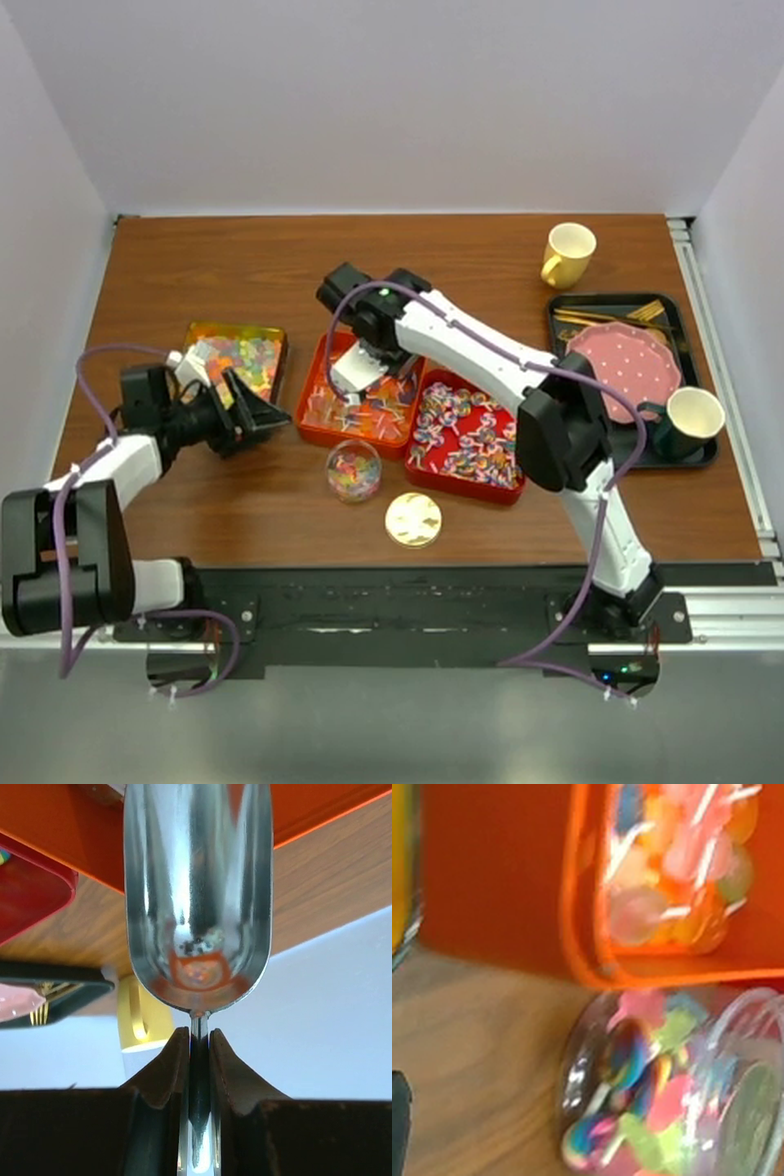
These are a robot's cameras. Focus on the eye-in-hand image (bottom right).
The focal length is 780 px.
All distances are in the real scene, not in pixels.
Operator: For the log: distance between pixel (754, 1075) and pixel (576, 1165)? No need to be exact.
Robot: Around 3 inches.
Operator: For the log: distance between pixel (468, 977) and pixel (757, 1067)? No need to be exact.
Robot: Around 4 inches.
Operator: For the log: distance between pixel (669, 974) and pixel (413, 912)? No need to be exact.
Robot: Around 4 inches.
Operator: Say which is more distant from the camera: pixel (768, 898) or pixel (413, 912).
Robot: Pixel (768, 898).
